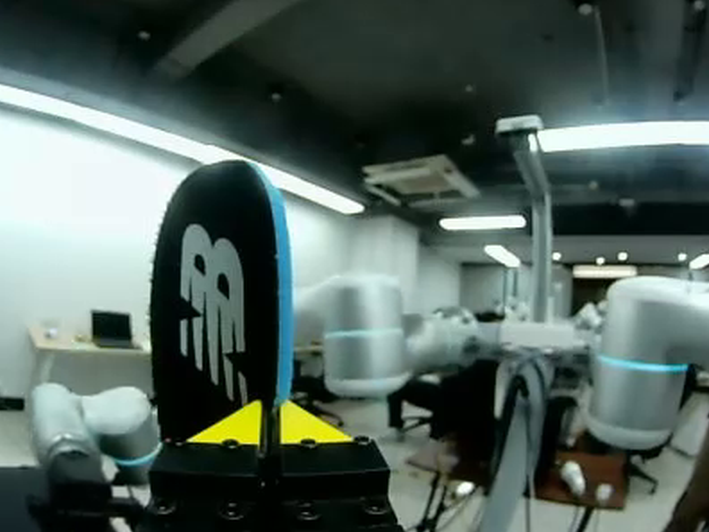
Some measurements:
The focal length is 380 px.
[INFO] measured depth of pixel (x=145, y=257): 296 centimeters
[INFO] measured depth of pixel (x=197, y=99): 293 centimeters
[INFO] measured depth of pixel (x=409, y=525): 183 centimeters
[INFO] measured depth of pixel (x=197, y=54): 231 centimeters
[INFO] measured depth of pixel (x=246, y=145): 335 centimeters
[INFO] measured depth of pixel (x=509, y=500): 73 centimeters
